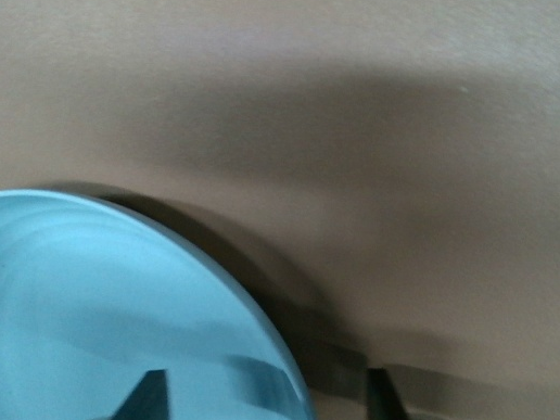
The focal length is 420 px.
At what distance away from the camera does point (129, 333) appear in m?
0.18

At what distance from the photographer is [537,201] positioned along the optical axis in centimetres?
12.0

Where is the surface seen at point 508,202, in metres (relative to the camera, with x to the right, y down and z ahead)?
(0.068, -0.002, 0.123)

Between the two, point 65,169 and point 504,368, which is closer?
point 504,368

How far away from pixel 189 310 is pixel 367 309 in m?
0.07

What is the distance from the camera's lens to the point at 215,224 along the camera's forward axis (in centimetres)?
15.6

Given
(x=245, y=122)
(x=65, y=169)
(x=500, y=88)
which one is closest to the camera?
(x=500, y=88)

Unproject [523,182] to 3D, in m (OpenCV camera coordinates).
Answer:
(0.071, -0.008, 0.120)

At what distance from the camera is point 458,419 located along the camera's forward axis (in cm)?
14.5

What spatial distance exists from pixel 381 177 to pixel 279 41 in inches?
2.08

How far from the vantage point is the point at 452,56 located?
0.388 ft

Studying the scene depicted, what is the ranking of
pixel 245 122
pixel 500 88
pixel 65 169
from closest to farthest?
pixel 500 88 → pixel 245 122 → pixel 65 169

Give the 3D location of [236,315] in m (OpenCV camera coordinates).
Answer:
(-0.017, 0.040, 0.158)

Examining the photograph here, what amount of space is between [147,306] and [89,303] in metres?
0.03

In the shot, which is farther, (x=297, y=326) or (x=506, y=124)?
(x=297, y=326)

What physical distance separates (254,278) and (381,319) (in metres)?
0.05

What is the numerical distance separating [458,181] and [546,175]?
0.02m

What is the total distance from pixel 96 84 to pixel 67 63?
0.044 feet

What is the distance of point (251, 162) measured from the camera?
0.14 m

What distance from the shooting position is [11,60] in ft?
0.54

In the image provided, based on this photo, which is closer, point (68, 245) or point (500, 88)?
point (500, 88)

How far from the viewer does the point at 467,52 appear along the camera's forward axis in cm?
11.7

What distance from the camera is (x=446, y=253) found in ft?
0.43
